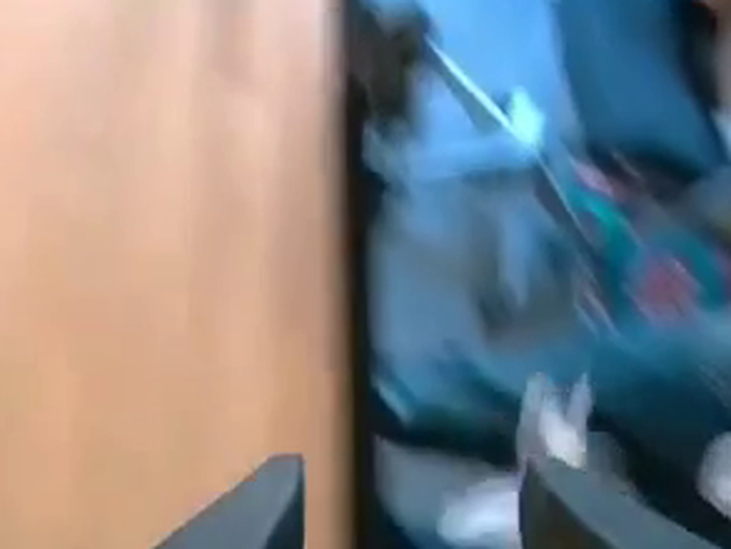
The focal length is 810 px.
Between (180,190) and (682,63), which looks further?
(682,63)

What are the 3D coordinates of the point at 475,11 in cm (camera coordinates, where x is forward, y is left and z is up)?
(236.9, -30.1, 73.4)

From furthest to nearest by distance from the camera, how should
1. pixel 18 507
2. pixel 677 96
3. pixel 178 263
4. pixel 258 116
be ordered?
pixel 677 96 > pixel 258 116 > pixel 178 263 > pixel 18 507

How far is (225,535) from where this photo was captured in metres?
0.078

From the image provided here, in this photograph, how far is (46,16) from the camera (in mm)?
391

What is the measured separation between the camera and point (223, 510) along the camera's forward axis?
0.271 ft

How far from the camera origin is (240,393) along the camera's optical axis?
0.396 meters

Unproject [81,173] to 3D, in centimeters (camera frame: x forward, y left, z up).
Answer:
(37.6, 13.4, 4.7)

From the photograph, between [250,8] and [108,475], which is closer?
[108,475]

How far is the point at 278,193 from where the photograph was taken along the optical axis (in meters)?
0.460

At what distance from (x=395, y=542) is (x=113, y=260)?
0.208 metres

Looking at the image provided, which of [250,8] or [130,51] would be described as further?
[250,8]

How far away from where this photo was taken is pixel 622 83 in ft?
5.105

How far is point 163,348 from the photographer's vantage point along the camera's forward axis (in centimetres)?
37.5

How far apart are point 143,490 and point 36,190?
5.58 inches

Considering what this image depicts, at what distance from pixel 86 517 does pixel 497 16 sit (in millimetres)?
2224

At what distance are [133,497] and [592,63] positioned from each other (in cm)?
143.6

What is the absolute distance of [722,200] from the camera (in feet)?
5.563

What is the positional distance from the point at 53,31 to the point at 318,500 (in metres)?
0.266

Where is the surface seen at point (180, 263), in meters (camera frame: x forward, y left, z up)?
(0.398, 0.092, 0.005)

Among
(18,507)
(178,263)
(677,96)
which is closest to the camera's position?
(18,507)

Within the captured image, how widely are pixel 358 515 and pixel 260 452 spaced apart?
2.73 inches

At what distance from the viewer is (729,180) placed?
1652 mm
